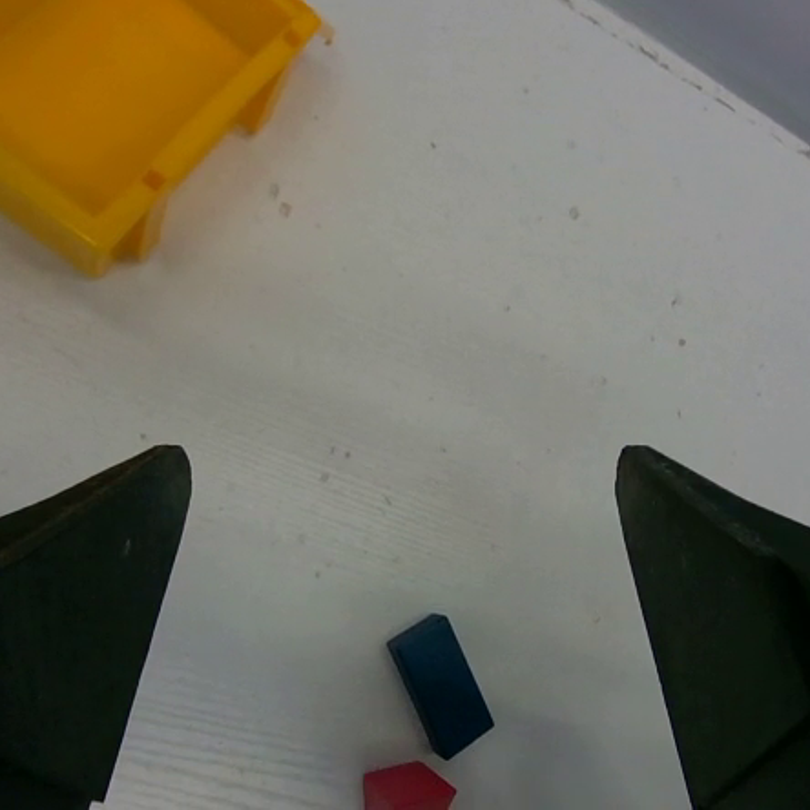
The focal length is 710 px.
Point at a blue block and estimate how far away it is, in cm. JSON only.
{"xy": [429, 655], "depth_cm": 34.0}
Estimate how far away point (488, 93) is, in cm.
43.3
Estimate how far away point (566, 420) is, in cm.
41.3
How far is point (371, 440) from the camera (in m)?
0.36
